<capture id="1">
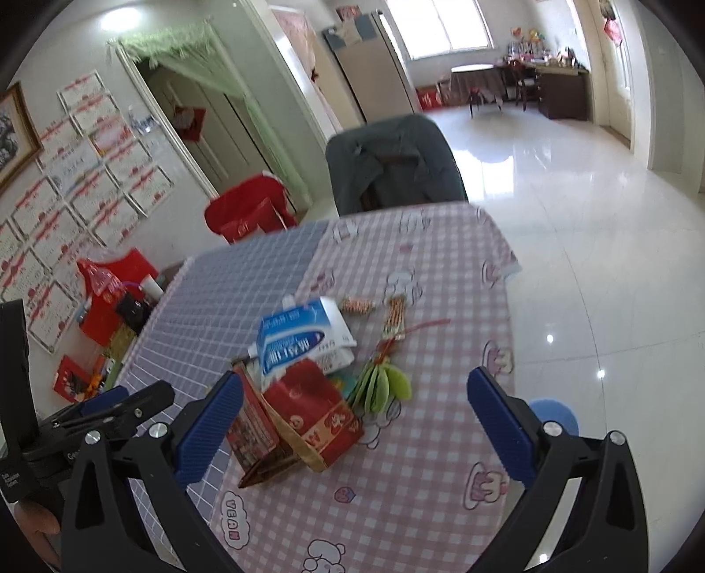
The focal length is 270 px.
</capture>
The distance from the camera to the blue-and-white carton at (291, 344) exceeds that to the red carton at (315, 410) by eight centimetres.
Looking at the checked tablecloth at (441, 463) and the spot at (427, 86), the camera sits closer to the checked tablecloth at (441, 463).
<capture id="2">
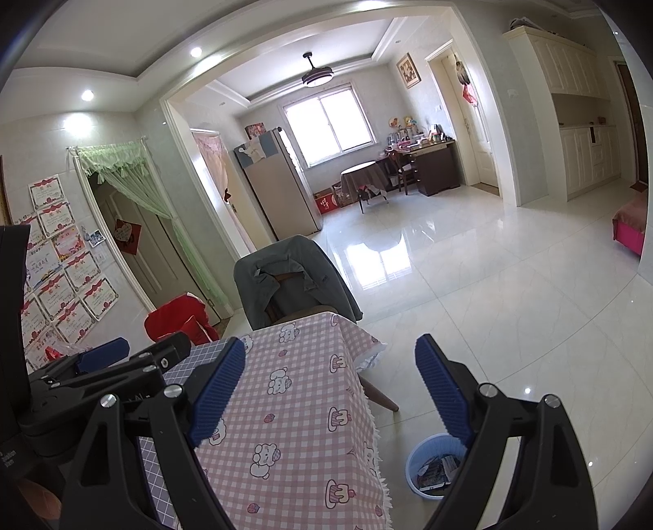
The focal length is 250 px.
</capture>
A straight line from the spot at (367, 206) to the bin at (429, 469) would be three hundred ninety-eight centimetres long.
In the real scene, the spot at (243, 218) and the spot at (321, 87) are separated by three hundred fifteen centimetres, point to point.
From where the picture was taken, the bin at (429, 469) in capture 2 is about sixty-seven centimetres away.
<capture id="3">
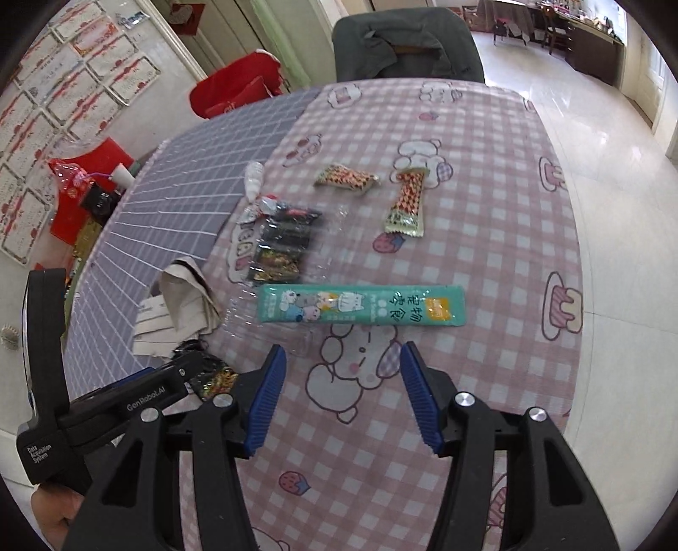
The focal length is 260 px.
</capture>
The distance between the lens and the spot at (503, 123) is twenty-three centimetres.
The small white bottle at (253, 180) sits twenty-nine centimetres from the camera.
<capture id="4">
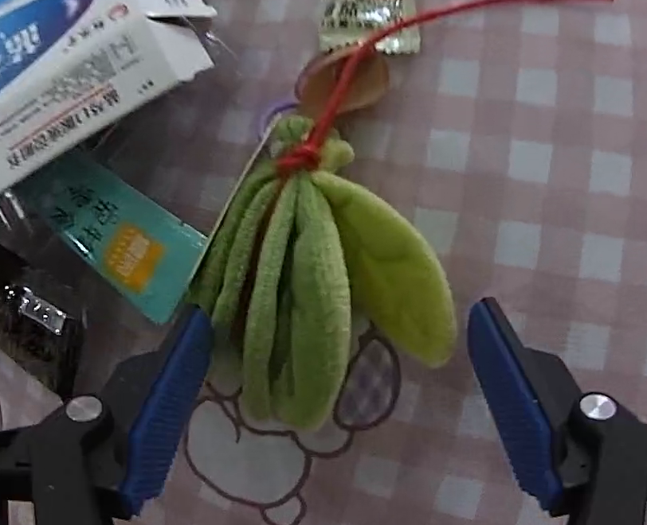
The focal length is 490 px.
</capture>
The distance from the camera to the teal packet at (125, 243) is fifteen centimetres.
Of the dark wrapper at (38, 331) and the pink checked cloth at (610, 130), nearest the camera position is the pink checked cloth.
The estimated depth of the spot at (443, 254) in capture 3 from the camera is nineteen centimetres.
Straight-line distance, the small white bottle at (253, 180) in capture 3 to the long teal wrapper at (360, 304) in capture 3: twenty-two centimetres.
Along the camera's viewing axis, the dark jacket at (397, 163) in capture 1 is one hundred three centimetres out.
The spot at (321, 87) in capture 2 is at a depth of three hundred ninety-two centimetres.
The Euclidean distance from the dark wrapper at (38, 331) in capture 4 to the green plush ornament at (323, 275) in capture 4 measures twelve centimetres.
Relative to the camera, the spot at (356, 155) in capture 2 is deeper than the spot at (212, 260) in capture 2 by two hundred seventeen centimetres.
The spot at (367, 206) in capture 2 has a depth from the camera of four hundred seventeen centimetres.
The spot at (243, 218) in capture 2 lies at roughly three hundred fifteen centimetres from the camera.
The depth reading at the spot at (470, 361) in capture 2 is one hundred ten centimetres.
